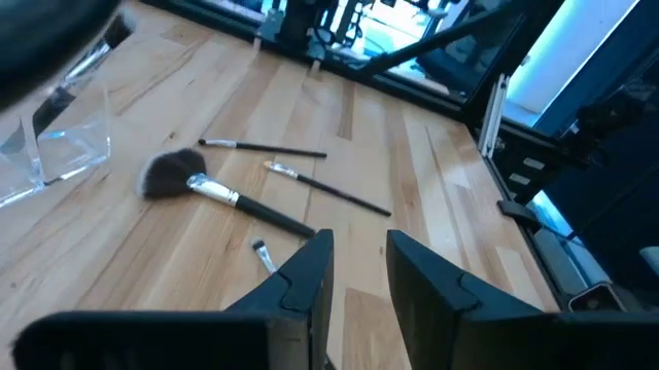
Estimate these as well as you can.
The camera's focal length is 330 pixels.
Looking at the gripper, is the fan-headed brush at (172, 174) off to its left or its right?
Left for the fan-headed brush at (172, 174).

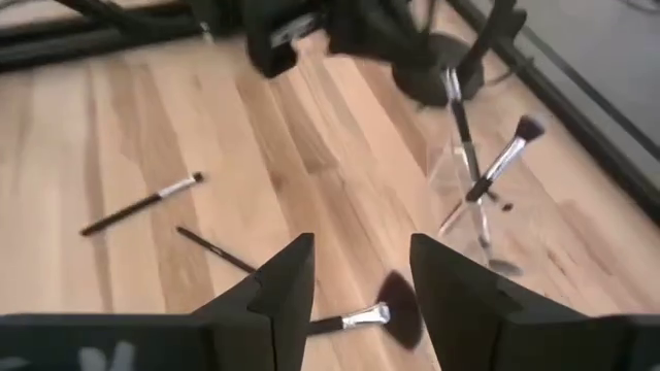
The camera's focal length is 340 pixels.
Looking at the gripper, is the fan brush at (380, 311) off to its left or its right?
Right for the fan brush at (380, 311).

